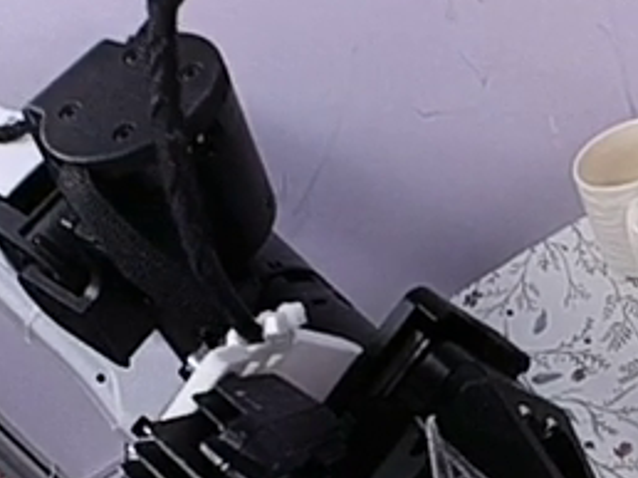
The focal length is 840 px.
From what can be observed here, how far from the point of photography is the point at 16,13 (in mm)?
634

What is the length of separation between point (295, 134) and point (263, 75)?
5.8 centimetres

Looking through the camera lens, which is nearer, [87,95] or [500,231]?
[87,95]

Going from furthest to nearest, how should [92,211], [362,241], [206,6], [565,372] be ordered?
[362,241], [206,6], [565,372], [92,211]

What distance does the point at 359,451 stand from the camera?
21.7 centimetres

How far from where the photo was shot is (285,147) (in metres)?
0.712

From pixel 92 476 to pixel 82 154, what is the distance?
0.662m

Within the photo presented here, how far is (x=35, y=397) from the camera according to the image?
0.770 meters

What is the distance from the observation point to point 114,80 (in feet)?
0.809

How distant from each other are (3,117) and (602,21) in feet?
1.714

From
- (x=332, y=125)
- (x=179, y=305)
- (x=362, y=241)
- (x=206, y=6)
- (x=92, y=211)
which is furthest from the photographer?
(x=362, y=241)

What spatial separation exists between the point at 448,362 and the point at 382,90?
0.515m

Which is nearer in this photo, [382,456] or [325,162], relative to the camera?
[382,456]

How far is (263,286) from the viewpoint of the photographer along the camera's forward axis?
268 mm

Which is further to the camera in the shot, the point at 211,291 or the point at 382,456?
the point at 211,291

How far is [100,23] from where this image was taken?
2.126ft

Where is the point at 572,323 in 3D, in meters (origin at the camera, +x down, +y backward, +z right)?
(0.062, -0.601, 0.187)

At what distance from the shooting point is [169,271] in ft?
0.818

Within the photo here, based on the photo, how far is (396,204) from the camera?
2.448ft

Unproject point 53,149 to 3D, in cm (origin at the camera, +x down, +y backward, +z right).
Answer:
(-2.6, -23.3, -7.6)

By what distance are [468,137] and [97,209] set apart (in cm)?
53.4

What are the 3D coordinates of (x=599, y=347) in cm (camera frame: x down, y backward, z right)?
(7.6, -56.4, 19.6)

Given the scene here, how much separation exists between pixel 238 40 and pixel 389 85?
5.19 inches
